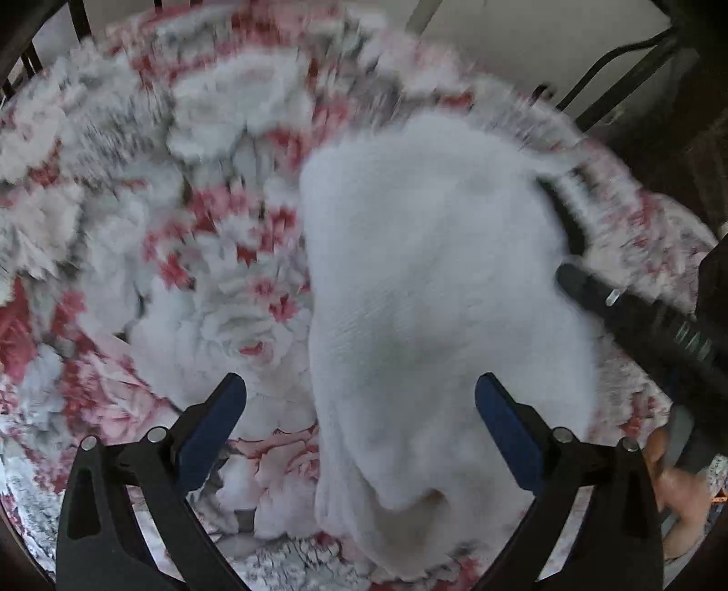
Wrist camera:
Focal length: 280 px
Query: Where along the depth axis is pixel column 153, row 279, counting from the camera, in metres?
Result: 0.128 metres
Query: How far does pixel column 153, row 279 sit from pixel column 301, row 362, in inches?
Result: 4.0 inches
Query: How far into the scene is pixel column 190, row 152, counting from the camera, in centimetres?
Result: 14.2 centimetres
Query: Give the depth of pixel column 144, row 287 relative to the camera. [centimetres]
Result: 12.6 centimetres
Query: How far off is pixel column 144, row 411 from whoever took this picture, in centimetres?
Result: 11.8 centimetres
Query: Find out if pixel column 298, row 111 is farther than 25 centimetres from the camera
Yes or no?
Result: No
